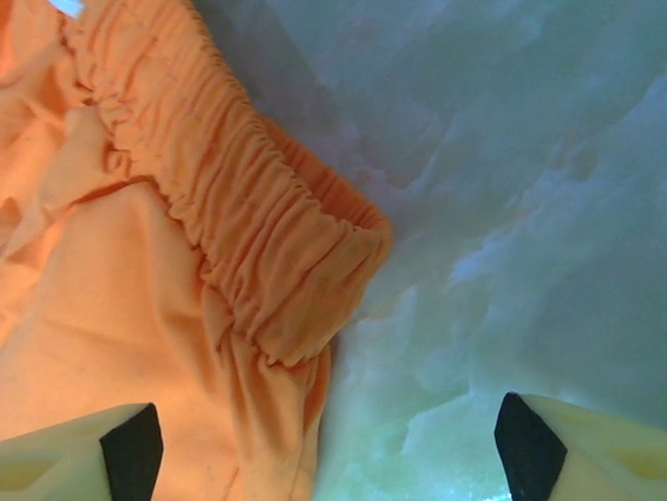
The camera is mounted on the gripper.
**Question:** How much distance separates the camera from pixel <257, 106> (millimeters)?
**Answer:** ~135 mm.

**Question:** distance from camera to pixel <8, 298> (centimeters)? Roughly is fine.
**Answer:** ~16 cm.

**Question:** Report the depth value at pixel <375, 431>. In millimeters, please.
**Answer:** ~127 mm.

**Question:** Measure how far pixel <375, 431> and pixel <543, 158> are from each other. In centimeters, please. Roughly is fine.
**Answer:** ~8 cm.

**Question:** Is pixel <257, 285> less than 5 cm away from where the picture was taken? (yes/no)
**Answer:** No.

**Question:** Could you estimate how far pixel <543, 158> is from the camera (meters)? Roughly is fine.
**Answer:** ~0.10 m.

